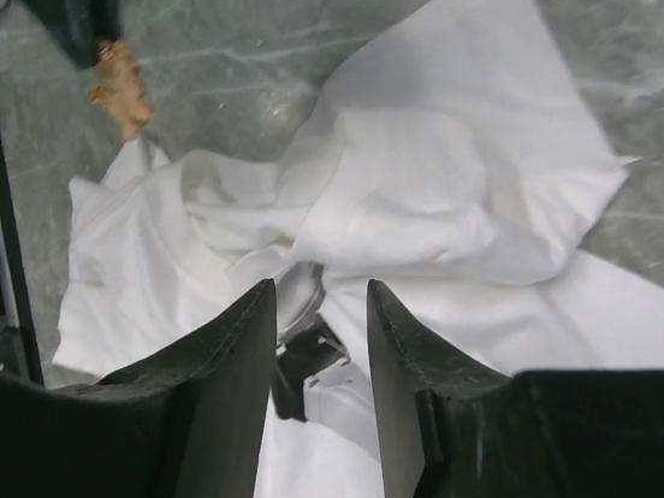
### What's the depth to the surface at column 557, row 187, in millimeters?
approx. 250 millimeters

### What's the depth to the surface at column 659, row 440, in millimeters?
approx. 31 millimeters

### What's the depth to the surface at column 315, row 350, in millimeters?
approx. 289 millimeters

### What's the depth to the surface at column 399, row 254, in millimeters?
approx. 203 millimeters

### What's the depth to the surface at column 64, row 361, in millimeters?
approx. 353 millimeters

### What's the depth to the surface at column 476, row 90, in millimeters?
approx. 267 millimeters

